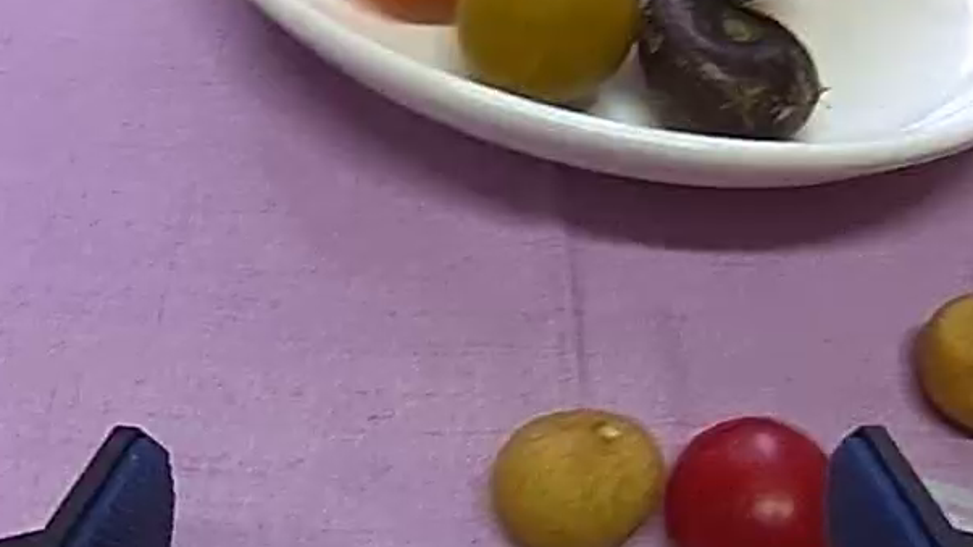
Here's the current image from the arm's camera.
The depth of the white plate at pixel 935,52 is 25 centimeters.
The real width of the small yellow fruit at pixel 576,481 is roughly 3 centimeters.
